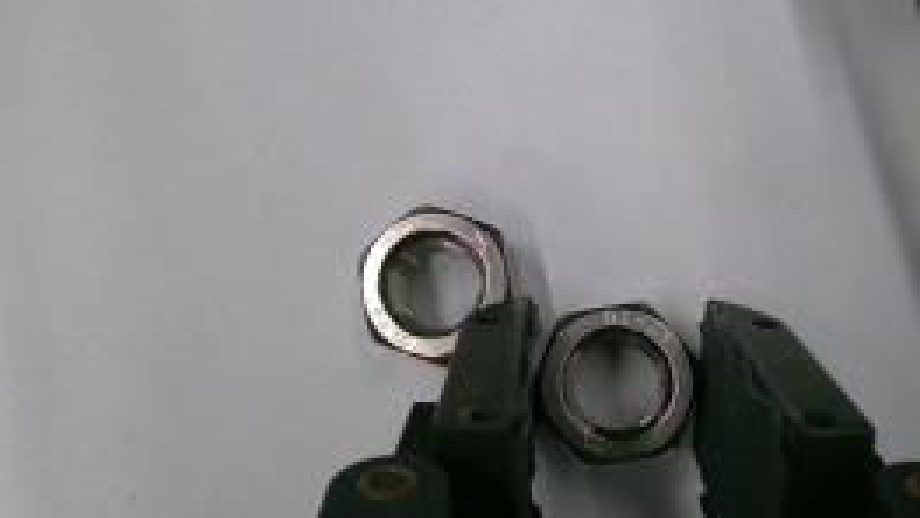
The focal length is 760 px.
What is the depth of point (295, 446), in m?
0.116
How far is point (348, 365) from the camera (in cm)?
11.7
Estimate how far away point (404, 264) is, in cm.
11.2
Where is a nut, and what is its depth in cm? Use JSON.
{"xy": [627, 327], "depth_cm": 9.5}
